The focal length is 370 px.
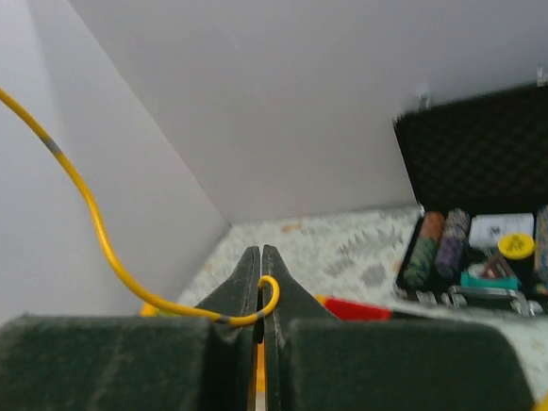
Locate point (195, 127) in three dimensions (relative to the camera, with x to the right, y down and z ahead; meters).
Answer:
(-0.211, -0.209, 0.992)

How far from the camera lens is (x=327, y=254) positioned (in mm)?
862

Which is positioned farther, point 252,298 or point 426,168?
point 426,168

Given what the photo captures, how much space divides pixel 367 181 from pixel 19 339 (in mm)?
868

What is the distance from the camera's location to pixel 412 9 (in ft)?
1.96

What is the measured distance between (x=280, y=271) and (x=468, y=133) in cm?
64.9

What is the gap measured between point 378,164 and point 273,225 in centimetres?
38.6

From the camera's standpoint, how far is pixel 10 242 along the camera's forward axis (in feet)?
2.55

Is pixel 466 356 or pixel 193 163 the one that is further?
pixel 193 163

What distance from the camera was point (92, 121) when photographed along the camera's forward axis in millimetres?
923

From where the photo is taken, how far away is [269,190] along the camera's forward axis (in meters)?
1.03

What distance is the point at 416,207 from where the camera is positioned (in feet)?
2.77

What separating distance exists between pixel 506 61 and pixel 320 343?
708mm

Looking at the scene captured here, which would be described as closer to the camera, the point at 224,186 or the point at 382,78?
the point at 382,78

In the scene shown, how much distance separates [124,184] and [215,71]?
0.39m

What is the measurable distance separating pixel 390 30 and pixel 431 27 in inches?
2.51

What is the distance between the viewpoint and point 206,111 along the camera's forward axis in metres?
0.94

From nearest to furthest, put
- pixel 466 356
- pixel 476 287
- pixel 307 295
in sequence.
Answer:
1. pixel 466 356
2. pixel 307 295
3. pixel 476 287

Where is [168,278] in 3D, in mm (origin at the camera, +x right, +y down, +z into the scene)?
(-304, 211, 1058)

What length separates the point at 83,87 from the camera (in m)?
0.91

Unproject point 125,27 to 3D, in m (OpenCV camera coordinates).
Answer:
(-0.354, -0.425, 0.873)

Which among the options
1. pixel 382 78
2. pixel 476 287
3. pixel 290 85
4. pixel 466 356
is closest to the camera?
pixel 466 356

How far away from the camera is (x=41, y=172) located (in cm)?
83.0
